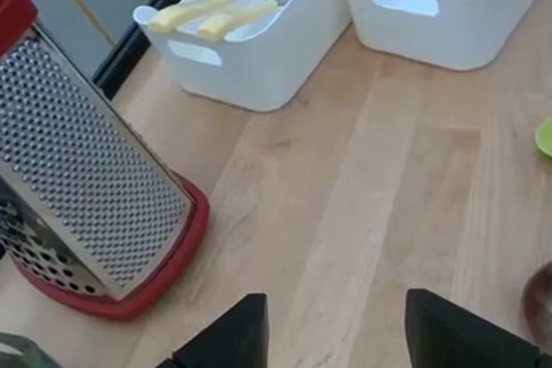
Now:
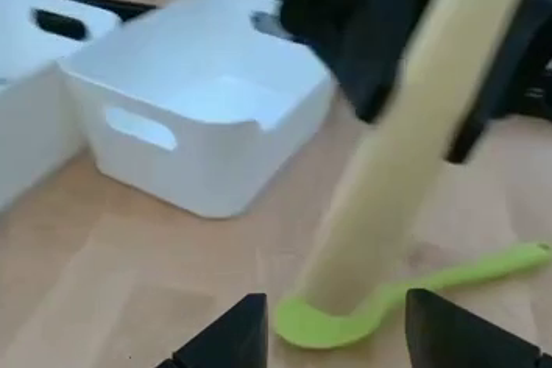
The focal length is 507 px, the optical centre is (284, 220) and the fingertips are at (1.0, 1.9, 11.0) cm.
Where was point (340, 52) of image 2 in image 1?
out of view
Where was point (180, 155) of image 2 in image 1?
[439, 19]
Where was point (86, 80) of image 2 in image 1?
out of view
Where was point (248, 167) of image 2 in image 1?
[498, 20]
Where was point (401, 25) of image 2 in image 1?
out of view
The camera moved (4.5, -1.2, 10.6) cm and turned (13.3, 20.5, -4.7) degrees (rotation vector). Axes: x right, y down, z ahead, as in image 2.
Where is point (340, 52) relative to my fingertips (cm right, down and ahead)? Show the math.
Same point in image 1: out of view, so can't triangulate
Estimated depth ≈ 12.2 cm
Right of the camera = (x - centre x) × depth / focal length = (340 - 284) × 12.2 / 507 = 1.3 cm
Down from the camera = (y - centre y) × depth / focal length = (52 - 220) × 12.2 / 507 = -4.0 cm
From the fingertips = (right, down, depth) - fingertips = (1.3, -4.0, 12.2) - (1.0, 1.9, 11.0) = (0.3, -5.9, 1.2) cm
Would the fingertips close on that exact spot? no
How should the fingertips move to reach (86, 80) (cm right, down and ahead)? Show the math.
Same point in image 1: out of view, so can't triangulate
Estimated depth ≈ 30.1 cm
Right of the camera = (x - centre x) × depth / focal length = (86 - 284) × 30.1 / 507 = -11.8 cm
Down from the camera = (y - centre y) × depth / focal length = (80 - 220) × 30.1 / 507 = -8.3 cm
From the fingertips = (right, down, depth) - fingertips = (-11.8, -8.3, 30.1) - (1.0, 1.9, 11.0) = (-12.8, -10.2, 19.1) cm
Would the fingertips close on that exact spot? no
